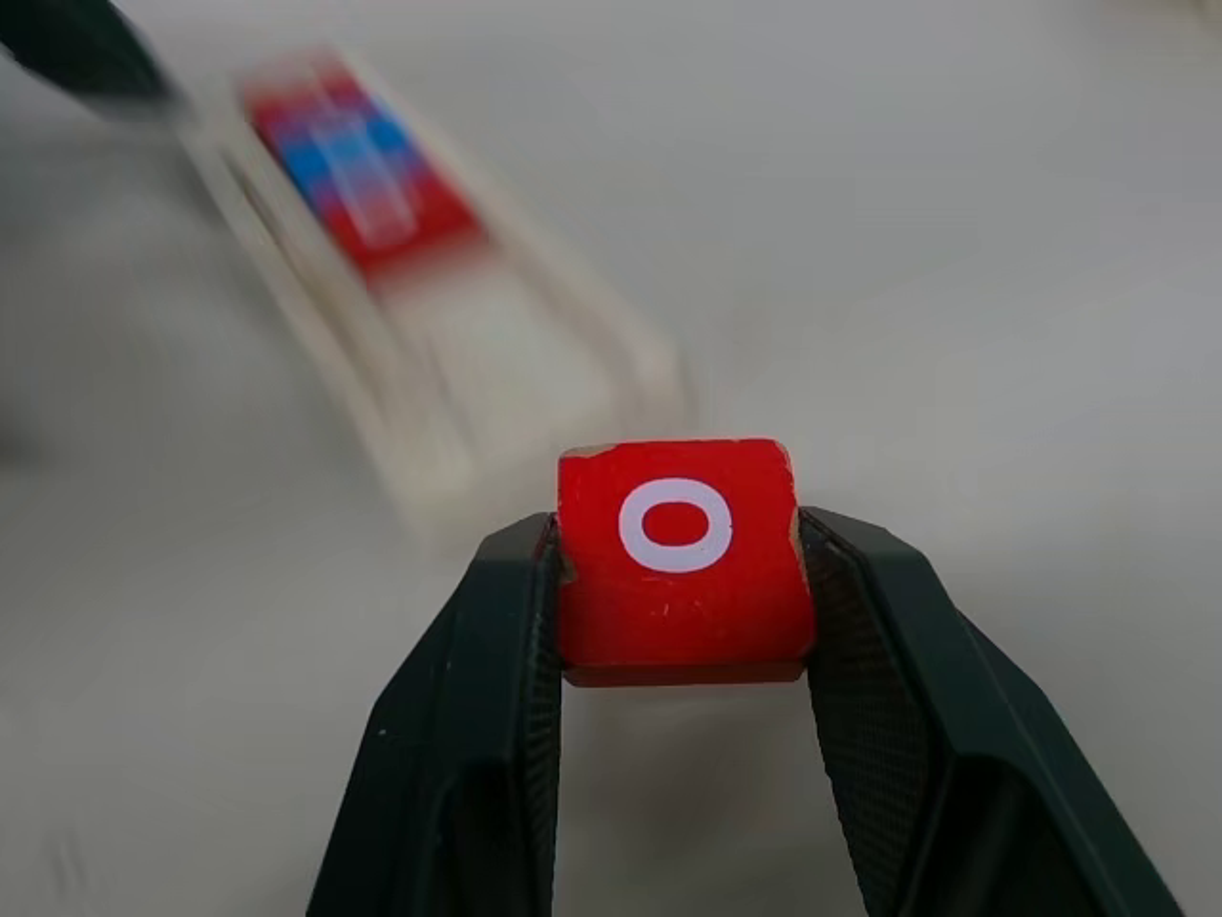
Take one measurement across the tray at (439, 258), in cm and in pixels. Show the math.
True span ~ 6.6 cm
Opposite edges: (301, 342), (525, 207)
Apparent span = sqrt((525 - 301)**2 + (342 - 207)**2) = 262 px
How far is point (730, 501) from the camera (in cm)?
9.4
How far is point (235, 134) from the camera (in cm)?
22.2
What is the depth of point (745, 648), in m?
0.084
